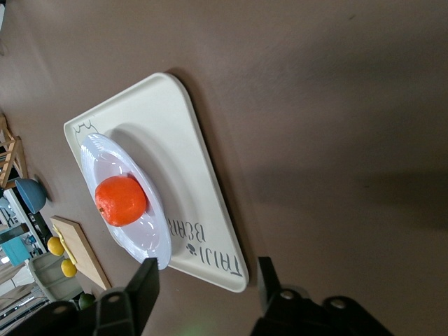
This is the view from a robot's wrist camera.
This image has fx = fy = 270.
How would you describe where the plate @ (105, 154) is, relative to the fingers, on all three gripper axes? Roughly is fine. 17 centimeters left, 5 centimeters up and 26 centimeters forward in the hand's frame.
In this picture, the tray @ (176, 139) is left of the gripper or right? My answer: left.
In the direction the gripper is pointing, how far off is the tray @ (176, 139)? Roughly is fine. Approximately 15 centimeters.
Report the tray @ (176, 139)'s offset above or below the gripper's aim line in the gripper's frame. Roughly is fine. About 8 centimeters up.
